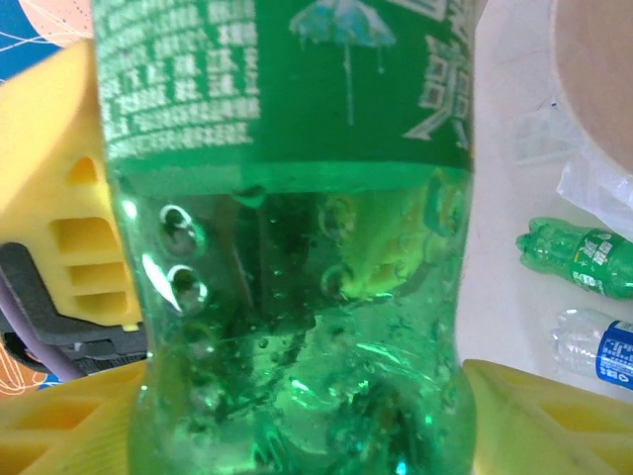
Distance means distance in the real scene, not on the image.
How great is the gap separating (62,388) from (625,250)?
16.49 inches

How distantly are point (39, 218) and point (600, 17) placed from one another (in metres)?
0.249

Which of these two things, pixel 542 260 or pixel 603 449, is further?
pixel 542 260

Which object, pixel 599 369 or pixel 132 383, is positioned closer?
pixel 132 383

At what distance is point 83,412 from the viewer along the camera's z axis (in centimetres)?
7.1

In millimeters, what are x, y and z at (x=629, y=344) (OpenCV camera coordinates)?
(260, 89, 318)

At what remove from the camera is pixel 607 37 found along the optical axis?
19.4 cm

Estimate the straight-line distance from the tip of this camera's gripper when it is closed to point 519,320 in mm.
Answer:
443

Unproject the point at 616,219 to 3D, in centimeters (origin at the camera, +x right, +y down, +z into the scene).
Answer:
(15.4, -0.9, 19.6)

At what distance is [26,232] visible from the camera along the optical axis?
6.6 cm

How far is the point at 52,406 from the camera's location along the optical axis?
0.230ft

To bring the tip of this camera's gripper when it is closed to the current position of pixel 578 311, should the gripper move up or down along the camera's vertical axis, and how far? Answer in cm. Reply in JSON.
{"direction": "down", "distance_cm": 4.2}

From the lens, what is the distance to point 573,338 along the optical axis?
0.363 m

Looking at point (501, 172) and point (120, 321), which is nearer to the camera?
point (120, 321)

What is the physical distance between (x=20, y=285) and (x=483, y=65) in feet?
2.296

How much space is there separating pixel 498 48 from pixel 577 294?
1.327 ft

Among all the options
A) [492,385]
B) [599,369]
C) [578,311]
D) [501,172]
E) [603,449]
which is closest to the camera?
[603,449]

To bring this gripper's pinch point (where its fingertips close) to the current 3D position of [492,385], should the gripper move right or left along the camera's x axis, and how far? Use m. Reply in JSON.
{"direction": "right", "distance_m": 0.035}

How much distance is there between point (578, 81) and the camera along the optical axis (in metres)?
0.173

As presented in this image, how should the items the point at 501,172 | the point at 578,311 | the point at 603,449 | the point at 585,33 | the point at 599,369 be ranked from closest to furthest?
the point at 603,449, the point at 585,33, the point at 599,369, the point at 578,311, the point at 501,172

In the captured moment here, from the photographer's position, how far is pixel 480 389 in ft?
0.271

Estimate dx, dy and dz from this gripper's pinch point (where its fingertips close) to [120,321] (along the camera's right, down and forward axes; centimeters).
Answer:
(-4.7, -1.4, -0.2)

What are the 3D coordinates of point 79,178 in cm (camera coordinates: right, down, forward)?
(-3.8, -0.9, 6.2)

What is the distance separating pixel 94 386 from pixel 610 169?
17.4cm

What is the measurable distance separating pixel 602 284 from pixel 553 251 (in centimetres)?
5.4

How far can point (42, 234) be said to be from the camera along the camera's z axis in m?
0.068

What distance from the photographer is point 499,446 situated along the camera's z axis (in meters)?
0.075
